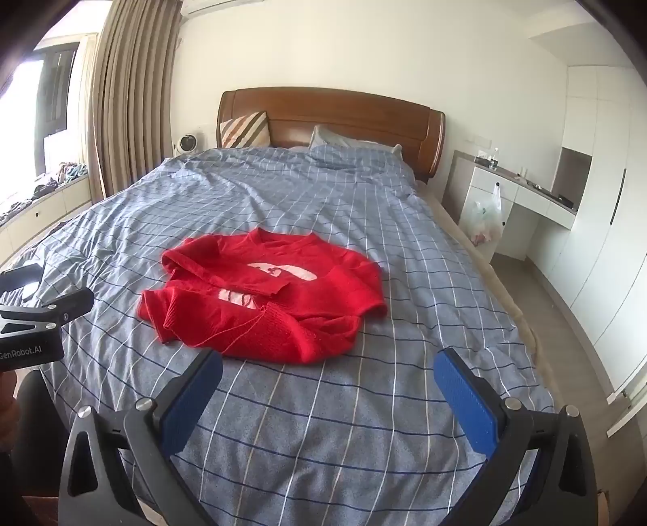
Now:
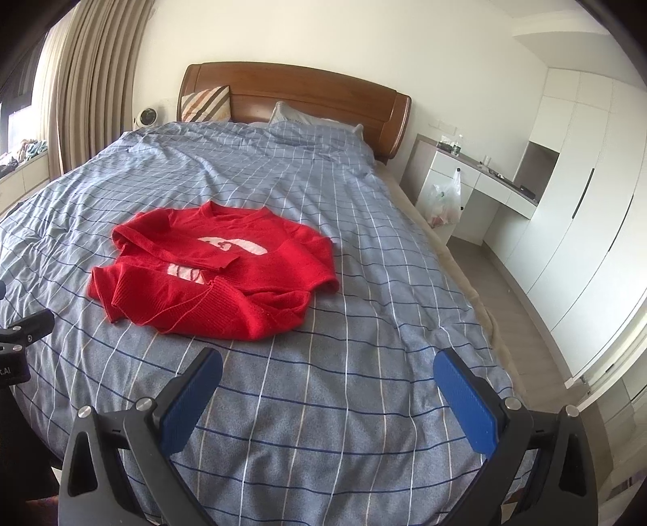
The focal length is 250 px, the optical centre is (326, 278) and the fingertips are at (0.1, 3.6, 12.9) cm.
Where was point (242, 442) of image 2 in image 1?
[289, 460]
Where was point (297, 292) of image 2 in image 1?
[347, 317]
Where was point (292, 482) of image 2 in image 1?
[335, 498]
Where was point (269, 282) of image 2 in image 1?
[319, 308]
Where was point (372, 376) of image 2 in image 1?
[418, 398]
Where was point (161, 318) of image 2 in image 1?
[214, 341]
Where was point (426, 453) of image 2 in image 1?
[465, 473]
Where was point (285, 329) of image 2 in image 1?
[336, 354]
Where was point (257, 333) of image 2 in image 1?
[309, 357]
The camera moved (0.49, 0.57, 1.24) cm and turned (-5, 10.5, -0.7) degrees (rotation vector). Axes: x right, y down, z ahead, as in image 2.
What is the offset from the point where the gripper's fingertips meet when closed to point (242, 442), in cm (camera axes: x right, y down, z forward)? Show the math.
Same point in image 1: (289, 460)
Lens distortion: too large to triangulate
Estimated depth ≈ 20.3 cm
Right of the camera ≈ -8.6 cm
Down from the camera ≈ 16.8 cm
Offset = (right, down, depth) - fingertips = (-8.6, 16.8, 20.3) - (0.1, 3.6, 12.9) = (-8.7, 13.2, 7.4) cm
Between the fingers? no
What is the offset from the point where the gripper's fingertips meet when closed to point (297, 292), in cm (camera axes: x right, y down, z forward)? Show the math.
Same point in image 1: (347, 317)
Lens distortion: small
With the camera's turn undone = (347, 317) rotated by (5, -10.5, 0.7) degrees = (301, 295)
Parallax in x = 301 - 297 = 4 px, too small to triangulate
Estimated depth ≈ 35.2 cm
Right of the camera = (x - centre x) × depth / focal length = (297 - 326) × 35.2 / 250 = -4.1 cm
Down from the camera = (y - centre y) × depth / focal length = (292 - 278) × 35.2 / 250 = 2.0 cm
Offset = (right, down, depth) - fingertips = (-4.1, 2.0, 35.2) - (0.1, 3.6, 12.9) = (-4.2, -1.6, 22.3) cm
Between the fingers? no
